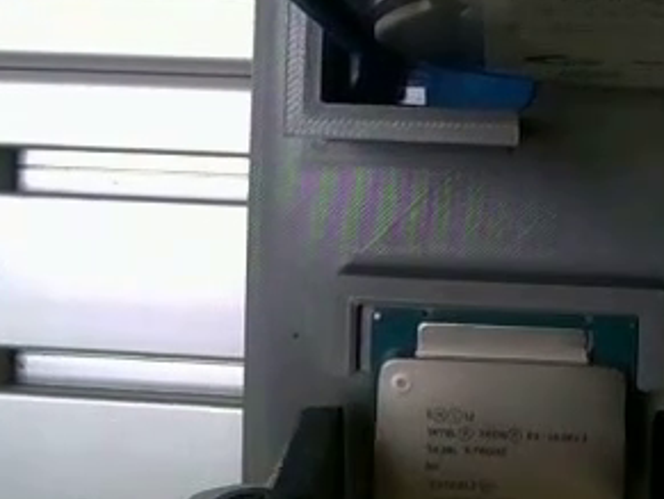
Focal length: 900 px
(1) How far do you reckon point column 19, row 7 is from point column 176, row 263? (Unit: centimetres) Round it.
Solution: 6 cm
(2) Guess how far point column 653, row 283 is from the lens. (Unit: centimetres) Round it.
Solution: I'd estimate 15 cm.
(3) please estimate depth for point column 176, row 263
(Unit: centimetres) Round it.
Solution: I'd say 17 cm.
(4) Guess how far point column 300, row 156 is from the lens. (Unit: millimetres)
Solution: Its depth is about 160 mm.
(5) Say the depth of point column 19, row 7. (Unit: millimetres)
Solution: 174 mm from the camera.
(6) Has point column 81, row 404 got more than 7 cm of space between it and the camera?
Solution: Yes.
